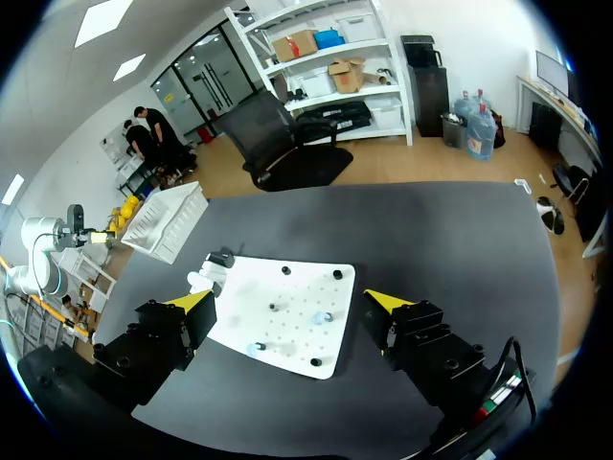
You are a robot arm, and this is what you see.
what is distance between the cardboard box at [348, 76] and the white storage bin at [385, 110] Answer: approx. 47.9 cm
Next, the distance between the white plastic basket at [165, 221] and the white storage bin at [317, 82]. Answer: approx. 154.5 cm
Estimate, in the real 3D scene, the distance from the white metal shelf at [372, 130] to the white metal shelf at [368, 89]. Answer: approx. 44.0 cm
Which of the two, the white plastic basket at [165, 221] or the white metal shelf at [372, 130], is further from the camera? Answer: the white metal shelf
